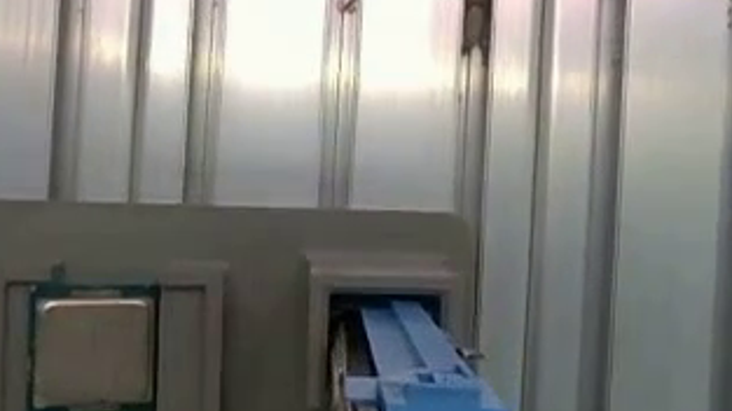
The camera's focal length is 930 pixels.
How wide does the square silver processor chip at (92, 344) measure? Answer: roughly 32 millimeters
